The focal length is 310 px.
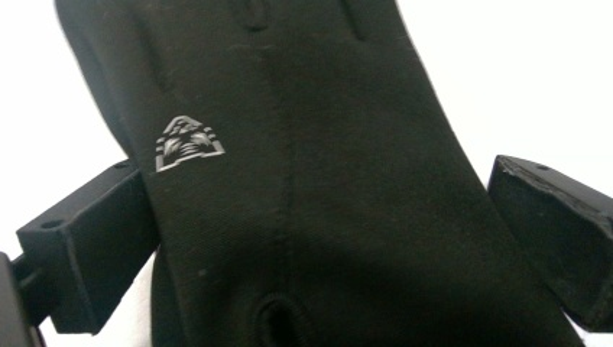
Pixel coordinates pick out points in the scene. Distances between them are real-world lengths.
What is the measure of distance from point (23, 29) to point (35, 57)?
2.0 centimetres

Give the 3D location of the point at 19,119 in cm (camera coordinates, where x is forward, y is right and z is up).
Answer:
(12.3, -11.4, 2.2)

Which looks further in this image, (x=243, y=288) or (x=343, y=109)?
(x=343, y=109)

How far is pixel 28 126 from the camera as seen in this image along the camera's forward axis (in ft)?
0.402

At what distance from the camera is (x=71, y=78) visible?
113 millimetres

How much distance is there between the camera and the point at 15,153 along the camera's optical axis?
0.390 ft

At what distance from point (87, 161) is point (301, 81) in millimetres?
73

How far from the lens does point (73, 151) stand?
0.357 ft

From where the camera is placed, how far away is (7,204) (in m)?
0.113

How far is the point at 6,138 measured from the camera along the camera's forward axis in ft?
0.397

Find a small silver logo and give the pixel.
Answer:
(187,143)

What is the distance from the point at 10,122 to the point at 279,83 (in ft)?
0.364

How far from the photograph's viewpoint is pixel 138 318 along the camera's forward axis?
0.085m

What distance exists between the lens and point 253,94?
0.099 m

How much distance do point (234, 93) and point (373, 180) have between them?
0.051 metres

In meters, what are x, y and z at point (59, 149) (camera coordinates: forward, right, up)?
(0.119, -0.094, 0.009)

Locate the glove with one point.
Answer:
(304, 180)

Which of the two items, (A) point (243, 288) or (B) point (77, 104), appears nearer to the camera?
(A) point (243, 288)
